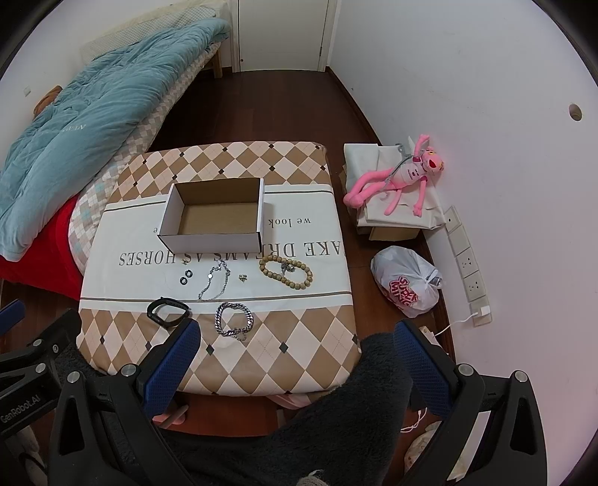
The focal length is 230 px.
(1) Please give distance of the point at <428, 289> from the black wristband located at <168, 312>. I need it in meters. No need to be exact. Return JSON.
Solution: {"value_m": 0.76}
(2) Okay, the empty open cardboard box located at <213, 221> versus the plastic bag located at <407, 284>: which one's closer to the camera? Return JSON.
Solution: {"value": "empty open cardboard box"}
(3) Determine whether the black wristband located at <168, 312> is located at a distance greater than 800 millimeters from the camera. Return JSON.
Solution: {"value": false}
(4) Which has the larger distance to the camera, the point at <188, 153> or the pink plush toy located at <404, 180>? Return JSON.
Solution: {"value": "pink plush toy located at <404, 180>"}
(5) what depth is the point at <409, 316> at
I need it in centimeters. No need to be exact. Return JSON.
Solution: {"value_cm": 81}
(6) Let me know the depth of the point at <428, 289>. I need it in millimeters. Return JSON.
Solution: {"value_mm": 698}
